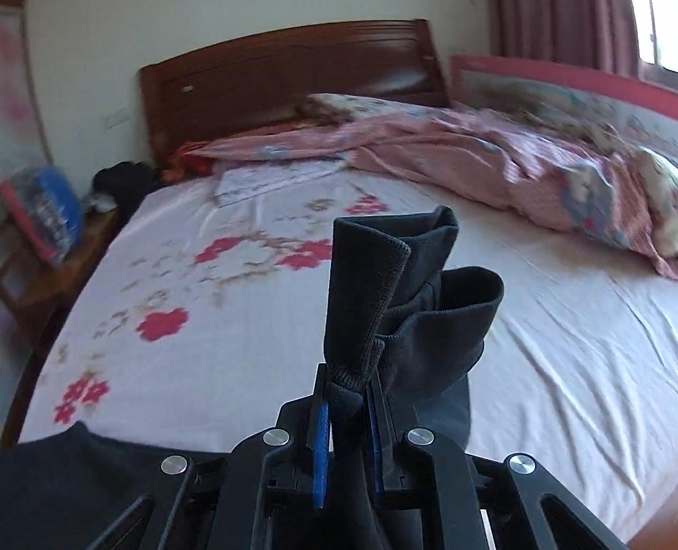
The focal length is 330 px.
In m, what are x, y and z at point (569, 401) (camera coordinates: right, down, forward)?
(0.257, 0.138, 0.282)

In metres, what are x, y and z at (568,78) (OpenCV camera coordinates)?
(0.922, -0.826, 0.924)

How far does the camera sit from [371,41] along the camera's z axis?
161.9 cm

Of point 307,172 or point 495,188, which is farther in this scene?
point 307,172

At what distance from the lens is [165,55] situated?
136.4 centimetres

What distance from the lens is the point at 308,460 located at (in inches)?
2.76

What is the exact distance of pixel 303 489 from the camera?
0.203 feet

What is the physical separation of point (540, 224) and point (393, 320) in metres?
0.603

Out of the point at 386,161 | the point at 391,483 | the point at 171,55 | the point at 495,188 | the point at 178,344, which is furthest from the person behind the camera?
the point at 171,55

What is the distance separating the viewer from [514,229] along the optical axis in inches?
23.08

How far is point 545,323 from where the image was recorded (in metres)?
0.383

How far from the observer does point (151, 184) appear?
1257mm

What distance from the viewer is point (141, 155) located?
62.57 inches

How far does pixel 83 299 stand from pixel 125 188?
929mm

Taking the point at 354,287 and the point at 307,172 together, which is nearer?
the point at 354,287

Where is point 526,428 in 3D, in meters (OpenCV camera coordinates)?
(0.192, 0.156, 0.272)

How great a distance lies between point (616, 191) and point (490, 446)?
20.36 inches

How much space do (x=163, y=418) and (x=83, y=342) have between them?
312mm

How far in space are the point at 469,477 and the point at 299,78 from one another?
195.7 cm

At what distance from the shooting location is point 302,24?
1497 mm

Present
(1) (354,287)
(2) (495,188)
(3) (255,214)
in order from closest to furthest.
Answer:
(1) (354,287) < (2) (495,188) < (3) (255,214)

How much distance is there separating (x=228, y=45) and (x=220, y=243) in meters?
1.439

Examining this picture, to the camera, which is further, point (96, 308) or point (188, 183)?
point (188, 183)
